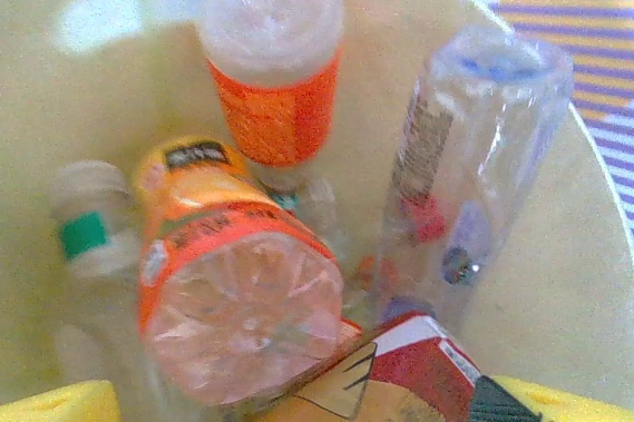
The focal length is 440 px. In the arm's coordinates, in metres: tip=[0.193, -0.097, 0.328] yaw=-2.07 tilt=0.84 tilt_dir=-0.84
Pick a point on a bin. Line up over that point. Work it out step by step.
Bin: at (68, 65)
Spot straight below the gripper: (240, 395)
Error right in the picture ≈ -0.069 m
Error up in the picture ≈ 0.130 m
Picture right, in the arm's axes = (cos(yaw), sin(yaw)) = (cos(-2.07), sin(-2.07)) = (-0.479, -0.878)
Picture up, in the arm's axes = (-sin(yaw), cos(yaw)) = (0.878, -0.479)
Move = error right · picture right + error up · picture up = -0.069 · (-0.479, -0.878) + 0.130 · (0.878, -0.479) = (0.147, -0.002) m
New position = tip + move = (0.193, -0.097) + (0.147, -0.002) = (0.340, -0.099) m
Distance to move = √(0.147² + (-0.002)²) = 0.147 m
Lined up already (within 0.02 m)? 0.147 ≥ 0.02, so no
